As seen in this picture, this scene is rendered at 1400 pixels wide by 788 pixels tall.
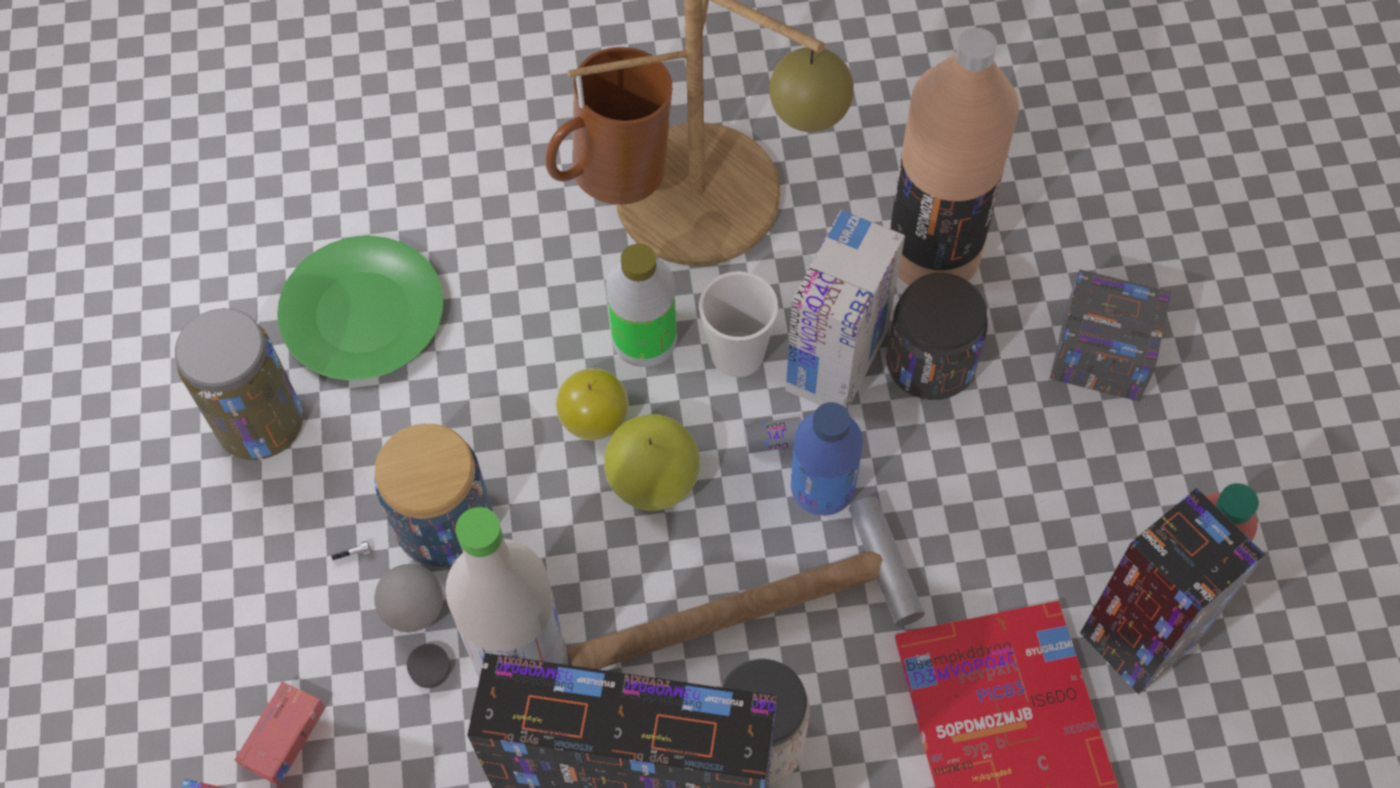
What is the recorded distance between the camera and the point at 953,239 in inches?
60.24

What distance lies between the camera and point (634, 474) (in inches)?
57.51

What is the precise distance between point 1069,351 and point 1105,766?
0.355 metres

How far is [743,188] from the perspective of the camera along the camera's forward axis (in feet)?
5.413

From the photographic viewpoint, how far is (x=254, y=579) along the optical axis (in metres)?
1.495

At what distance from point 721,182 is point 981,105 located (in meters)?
0.338

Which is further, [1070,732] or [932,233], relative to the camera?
[932,233]

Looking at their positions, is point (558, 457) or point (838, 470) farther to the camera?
point (558, 457)

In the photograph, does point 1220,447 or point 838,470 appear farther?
point 1220,447

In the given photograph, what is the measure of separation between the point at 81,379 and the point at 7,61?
0.380 meters

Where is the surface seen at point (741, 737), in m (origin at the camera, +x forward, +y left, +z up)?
(1.126, -0.027, -0.221)

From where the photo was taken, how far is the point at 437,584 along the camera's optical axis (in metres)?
1.449

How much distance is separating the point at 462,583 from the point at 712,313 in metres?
0.401

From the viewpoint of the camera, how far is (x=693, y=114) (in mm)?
1532

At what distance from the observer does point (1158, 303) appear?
1532 mm

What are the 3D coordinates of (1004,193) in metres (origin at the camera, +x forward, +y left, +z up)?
(1.661, -0.289, 0.190)

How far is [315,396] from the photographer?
157.2 cm

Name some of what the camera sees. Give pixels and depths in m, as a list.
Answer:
- hammer [773,597]: 1.456 m
